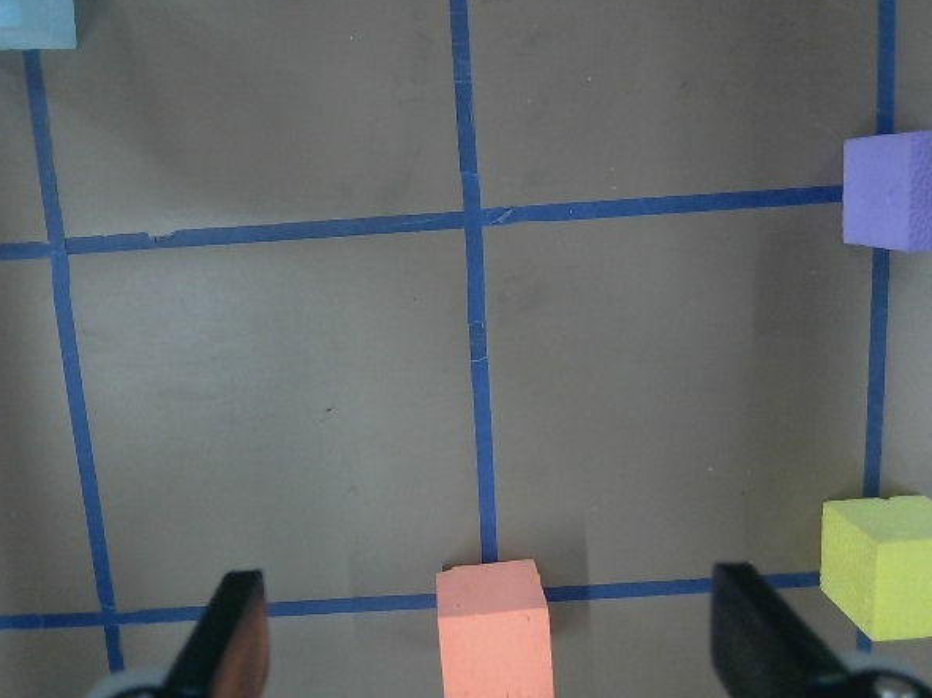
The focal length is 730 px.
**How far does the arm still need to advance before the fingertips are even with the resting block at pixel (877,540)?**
Still 232 millimeters.

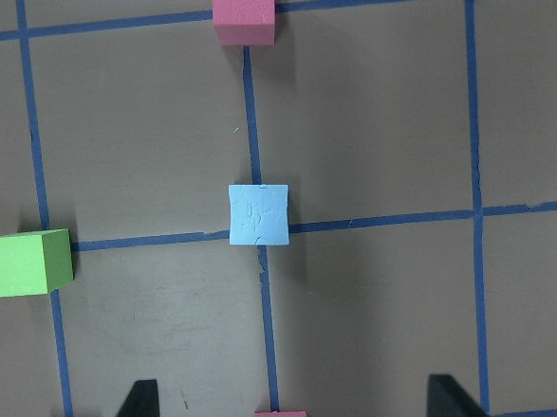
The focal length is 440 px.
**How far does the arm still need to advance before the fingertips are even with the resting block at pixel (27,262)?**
Still 276 millimeters.

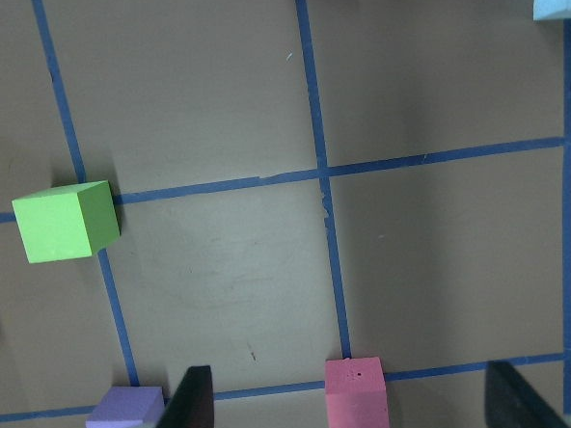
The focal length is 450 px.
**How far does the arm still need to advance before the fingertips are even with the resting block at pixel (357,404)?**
Still 266 millimeters.

